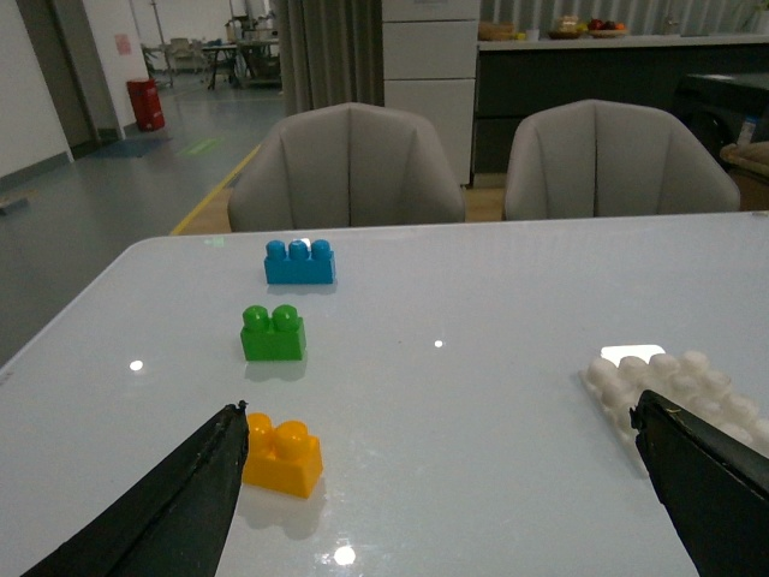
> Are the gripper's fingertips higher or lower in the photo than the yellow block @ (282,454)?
higher
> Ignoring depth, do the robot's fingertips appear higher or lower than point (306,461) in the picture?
higher
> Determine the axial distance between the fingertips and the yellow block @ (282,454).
~0.178 metres
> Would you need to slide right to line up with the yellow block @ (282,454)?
no
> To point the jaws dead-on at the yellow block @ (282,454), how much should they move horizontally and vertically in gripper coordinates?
left: 0.086 metres, then down: 0.218 metres
